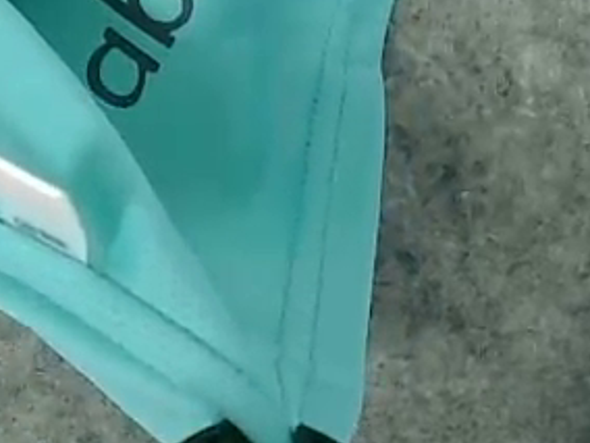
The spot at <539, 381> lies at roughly 25 centimetres from the camera.
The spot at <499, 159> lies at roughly 24 centimetres from the camera.
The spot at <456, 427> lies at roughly 25 centimetres from the camera.
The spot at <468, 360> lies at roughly 25 centimetres from the camera.
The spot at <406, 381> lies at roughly 25 centimetres from the camera.
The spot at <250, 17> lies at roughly 22 centimetres from the camera.
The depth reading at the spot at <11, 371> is 24 centimetres.
